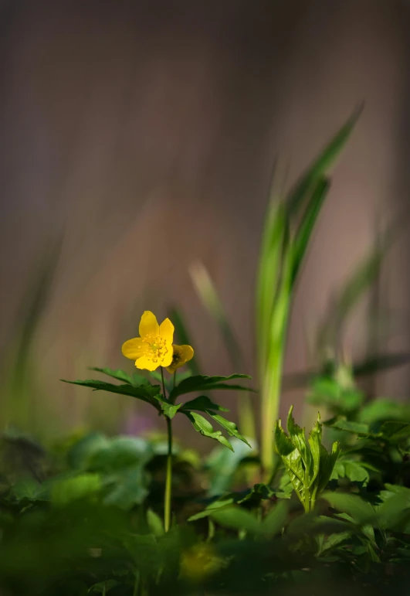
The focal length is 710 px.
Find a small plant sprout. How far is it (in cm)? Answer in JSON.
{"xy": [306, 459], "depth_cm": 34.6}
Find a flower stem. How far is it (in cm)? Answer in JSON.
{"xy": [168, 467], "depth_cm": 36.0}
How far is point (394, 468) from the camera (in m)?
0.396
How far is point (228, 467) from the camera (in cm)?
48.8
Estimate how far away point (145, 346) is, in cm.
35.8
